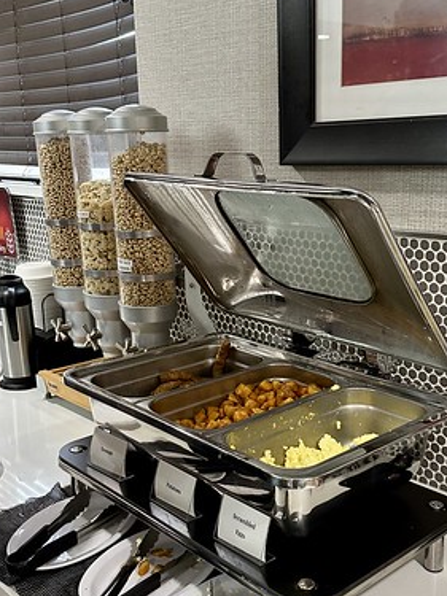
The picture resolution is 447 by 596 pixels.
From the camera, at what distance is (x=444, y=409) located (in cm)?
102

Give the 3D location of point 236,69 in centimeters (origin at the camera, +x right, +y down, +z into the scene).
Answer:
(3, -47, 153)

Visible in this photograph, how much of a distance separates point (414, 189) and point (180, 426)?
56 centimetres

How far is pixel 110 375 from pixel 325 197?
0.51 m

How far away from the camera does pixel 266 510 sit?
0.88 metres

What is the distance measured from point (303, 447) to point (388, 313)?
25 centimetres

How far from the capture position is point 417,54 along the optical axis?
1.17m

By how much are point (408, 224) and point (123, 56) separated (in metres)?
1.18

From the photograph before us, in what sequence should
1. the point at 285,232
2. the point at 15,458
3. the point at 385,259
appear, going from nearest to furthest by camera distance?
the point at 385,259
the point at 285,232
the point at 15,458

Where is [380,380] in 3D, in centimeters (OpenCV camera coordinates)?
(25, 13, 116)

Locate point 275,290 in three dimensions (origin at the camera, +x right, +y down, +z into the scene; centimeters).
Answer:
(10, -1, 139)

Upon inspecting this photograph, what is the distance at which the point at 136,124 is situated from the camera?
1509 millimetres

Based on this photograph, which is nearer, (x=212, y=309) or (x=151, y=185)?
(x=151, y=185)

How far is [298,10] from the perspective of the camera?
133cm

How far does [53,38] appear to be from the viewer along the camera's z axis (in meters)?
2.38

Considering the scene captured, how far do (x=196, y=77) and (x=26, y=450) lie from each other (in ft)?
2.89

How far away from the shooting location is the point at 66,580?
1059mm

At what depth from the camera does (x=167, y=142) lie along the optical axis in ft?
5.72

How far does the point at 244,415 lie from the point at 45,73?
170 cm

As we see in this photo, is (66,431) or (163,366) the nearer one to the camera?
(163,366)

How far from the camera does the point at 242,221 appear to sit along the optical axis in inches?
51.7

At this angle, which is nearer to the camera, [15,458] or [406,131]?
[406,131]

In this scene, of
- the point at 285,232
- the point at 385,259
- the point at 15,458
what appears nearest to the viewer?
the point at 385,259
